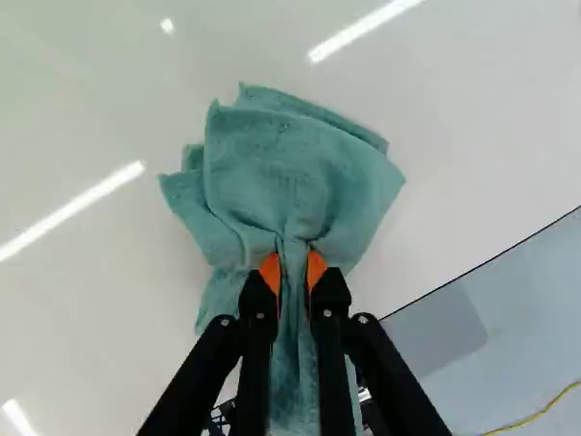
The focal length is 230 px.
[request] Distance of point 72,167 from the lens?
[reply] about 20.6 cm
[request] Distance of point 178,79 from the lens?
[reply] about 19.6 cm
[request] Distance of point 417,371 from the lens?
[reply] about 103.2 cm
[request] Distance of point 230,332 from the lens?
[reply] about 12.0 cm
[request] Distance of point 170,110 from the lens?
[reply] about 19.9 cm
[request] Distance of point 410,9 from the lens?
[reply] about 18.5 cm
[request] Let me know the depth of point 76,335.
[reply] about 22.4 cm
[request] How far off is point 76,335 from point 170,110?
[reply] about 23.8 cm
